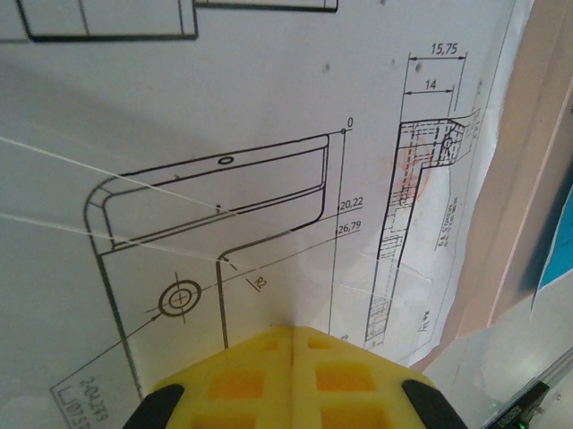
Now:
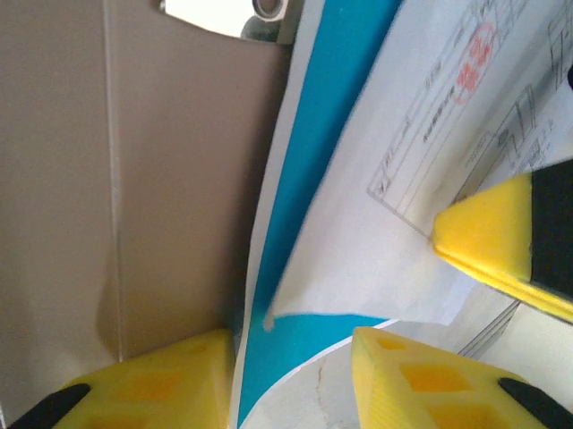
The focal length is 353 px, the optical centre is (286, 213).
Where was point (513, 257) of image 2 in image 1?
out of view
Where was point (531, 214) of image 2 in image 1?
out of view
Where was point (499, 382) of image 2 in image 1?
on the gripper
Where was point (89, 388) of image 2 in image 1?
on the gripper
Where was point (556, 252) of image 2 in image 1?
out of view
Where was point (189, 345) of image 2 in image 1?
on the gripper
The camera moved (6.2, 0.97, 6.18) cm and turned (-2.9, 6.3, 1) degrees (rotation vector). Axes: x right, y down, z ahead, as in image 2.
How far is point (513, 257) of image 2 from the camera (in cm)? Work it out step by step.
Same point in image 1: out of view, so can't triangulate
Depth by eye ≈ 11.2 cm
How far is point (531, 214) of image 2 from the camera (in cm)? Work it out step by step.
Same point in image 1: out of view, so can't triangulate
Depth by eye ≈ 11.3 cm
